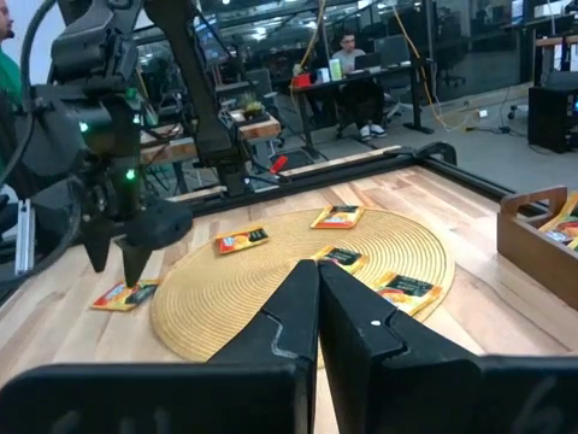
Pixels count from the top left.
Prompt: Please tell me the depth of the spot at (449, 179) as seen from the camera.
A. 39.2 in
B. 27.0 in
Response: B

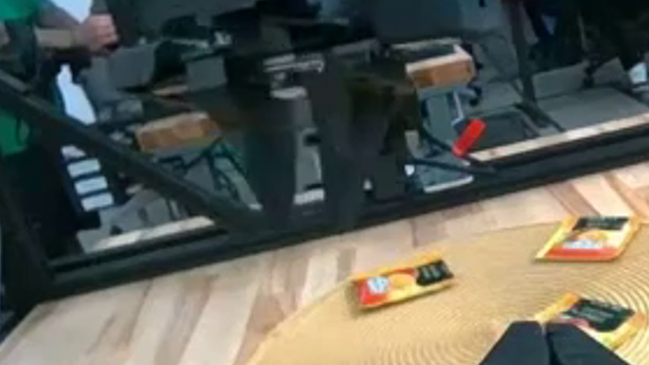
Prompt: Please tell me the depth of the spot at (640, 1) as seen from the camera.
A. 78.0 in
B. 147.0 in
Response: B

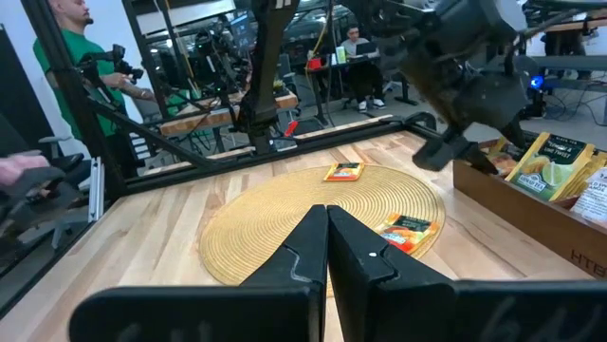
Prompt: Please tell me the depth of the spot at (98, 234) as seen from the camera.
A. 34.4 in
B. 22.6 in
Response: B

